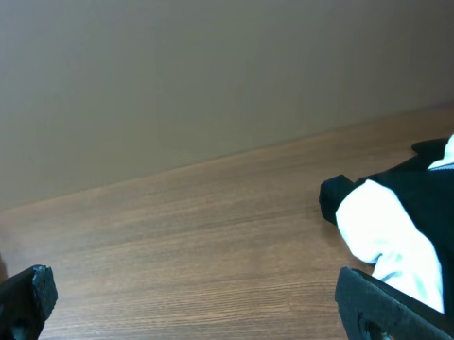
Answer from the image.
How far to go forward till I'm level with the black garment at x=449, y=198, in cm?

I'd say 19.9 cm.

Current distance from fingertips to the white garment at x=386, y=242, in cm?

25.1 cm.

to reach the black garment at x=449, y=198 do the jaws go right? Yes or no?

Yes.

